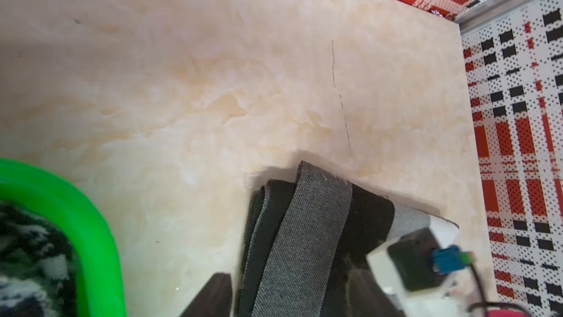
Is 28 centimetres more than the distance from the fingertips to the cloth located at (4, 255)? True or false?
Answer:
true
